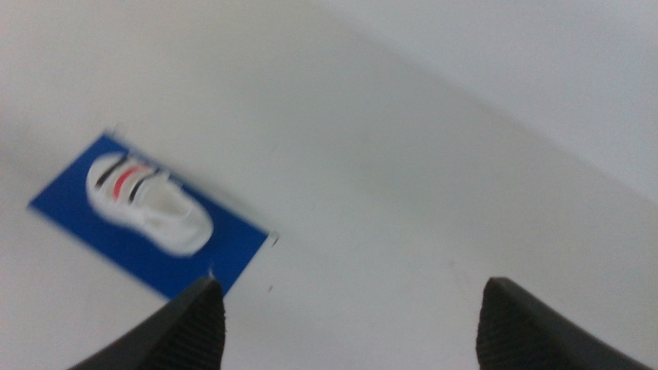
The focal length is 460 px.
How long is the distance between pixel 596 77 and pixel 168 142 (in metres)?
0.464

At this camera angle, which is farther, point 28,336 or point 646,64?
point 646,64

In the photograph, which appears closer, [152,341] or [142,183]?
[152,341]

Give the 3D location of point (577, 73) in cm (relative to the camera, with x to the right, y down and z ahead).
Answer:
(26.9, -12.0, 50.7)

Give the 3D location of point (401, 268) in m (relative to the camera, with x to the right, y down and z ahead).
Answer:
(0.073, 0.085, 0.468)

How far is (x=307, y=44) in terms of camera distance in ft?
1.964

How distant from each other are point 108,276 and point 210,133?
0.181 meters

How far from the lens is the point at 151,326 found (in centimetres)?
8.8

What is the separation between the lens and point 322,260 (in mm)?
460

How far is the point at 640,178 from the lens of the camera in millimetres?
555

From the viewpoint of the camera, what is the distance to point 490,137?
569 millimetres

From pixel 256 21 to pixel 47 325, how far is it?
41.8 cm

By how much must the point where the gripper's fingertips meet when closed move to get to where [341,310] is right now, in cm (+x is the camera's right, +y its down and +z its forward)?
(0.5, 8.8, 32.0)

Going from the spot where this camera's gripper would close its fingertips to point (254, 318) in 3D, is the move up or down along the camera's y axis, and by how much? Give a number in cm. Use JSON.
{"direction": "down", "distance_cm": 9.0}

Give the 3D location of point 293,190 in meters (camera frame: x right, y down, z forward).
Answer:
(-0.038, 0.007, 0.494)

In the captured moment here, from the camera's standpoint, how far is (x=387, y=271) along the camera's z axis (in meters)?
0.464

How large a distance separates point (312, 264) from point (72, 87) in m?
0.333

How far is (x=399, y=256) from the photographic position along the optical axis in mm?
475

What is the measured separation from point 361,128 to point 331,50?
123mm

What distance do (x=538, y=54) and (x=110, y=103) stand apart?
474 millimetres

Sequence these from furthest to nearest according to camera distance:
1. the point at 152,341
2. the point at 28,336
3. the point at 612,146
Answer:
the point at 612,146, the point at 28,336, the point at 152,341

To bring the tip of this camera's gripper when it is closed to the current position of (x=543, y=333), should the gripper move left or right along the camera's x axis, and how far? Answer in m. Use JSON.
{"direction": "right", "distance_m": 0.034}

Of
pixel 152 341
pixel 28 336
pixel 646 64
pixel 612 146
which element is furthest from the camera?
pixel 612 146

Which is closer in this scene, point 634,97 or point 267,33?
point 634,97

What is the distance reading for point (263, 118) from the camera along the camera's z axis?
535 millimetres

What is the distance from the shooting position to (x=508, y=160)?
556mm

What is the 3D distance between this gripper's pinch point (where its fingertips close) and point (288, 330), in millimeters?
324
